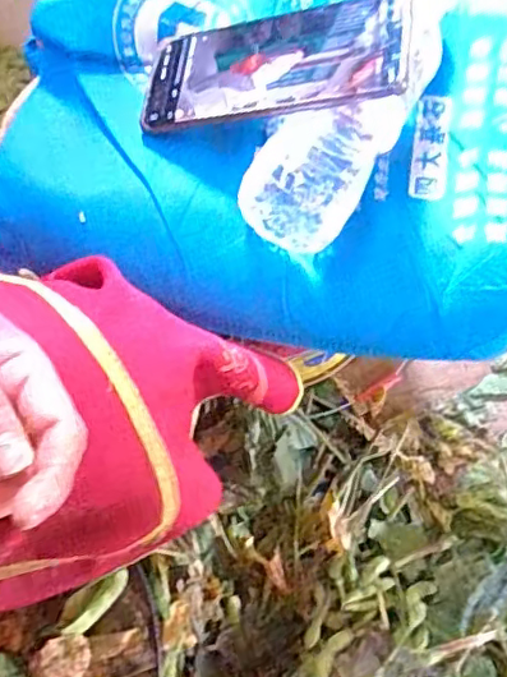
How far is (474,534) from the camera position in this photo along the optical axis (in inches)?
28.84

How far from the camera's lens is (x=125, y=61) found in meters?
0.47

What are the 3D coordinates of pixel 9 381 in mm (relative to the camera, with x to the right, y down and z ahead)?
(-92, 16, 263)

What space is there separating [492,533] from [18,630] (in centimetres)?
49.8

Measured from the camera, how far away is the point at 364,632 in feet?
1.87

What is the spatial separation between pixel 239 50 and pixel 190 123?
53 mm

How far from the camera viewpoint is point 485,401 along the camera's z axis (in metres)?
0.82

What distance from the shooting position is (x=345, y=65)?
0.41m

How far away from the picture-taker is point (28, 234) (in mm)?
444

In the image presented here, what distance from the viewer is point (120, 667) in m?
0.40

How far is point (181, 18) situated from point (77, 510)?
1.086 feet

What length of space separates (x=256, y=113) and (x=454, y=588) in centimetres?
43.7

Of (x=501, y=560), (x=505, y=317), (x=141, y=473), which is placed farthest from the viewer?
(x=501, y=560)

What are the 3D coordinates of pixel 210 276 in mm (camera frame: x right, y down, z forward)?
(-28, -38, 445)

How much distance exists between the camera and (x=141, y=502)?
33.3 cm

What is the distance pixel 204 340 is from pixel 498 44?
297 mm

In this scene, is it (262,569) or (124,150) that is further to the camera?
(262,569)

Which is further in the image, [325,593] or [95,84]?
[325,593]

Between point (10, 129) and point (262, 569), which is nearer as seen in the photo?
point (10, 129)

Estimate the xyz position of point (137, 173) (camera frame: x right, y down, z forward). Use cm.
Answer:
(-7.2, -10.1, 44.1)

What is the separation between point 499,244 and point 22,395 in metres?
0.30

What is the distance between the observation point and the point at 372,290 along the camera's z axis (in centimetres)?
44.0

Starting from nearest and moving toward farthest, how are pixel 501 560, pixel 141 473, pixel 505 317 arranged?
pixel 141 473 → pixel 505 317 → pixel 501 560
